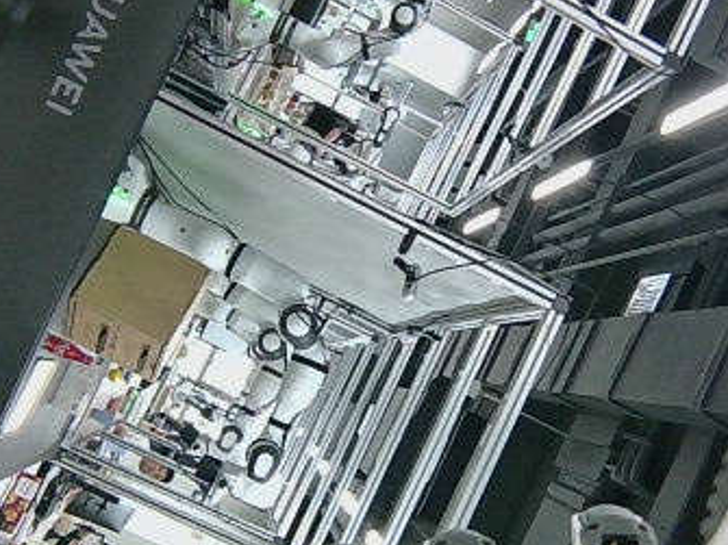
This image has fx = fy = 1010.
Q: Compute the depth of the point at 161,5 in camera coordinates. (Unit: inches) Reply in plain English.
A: The camera is separated from the point at 161,5 by 26.8 in.
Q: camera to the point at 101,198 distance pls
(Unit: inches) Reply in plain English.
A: The point at 101,198 appears at a camera distance of 27.1 in.
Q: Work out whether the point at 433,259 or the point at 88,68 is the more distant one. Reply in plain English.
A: Between the point at 433,259 and the point at 88,68, the more distant from the lens is the point at 433,259.
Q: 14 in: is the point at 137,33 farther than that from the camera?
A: Yes.
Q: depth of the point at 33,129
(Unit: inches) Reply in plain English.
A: The depth at the point at 33,129 is 26.8 in.
